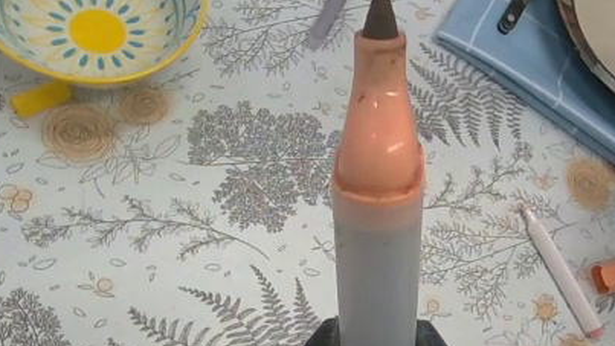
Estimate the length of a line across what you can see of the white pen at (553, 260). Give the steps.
Actual span ~ 10.9 cm
Opposite edges: (521, 206), (598, 335)
Apparent span = sqrt((598 - 521)**2 + (335 - 206)**2) = 150 px
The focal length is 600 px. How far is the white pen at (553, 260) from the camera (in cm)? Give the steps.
Distance from the camera = focal length * actual span / apparent span = 600 * 10.9 / 150 = 43.6 cm
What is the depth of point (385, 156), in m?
0.085
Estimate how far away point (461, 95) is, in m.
0.457
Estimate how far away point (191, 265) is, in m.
0.346
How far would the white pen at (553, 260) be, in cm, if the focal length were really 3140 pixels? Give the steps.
Distance from the camera = focal length * actual span / apparent span = 3140 * 10.9 / 150 = 228.2 cm
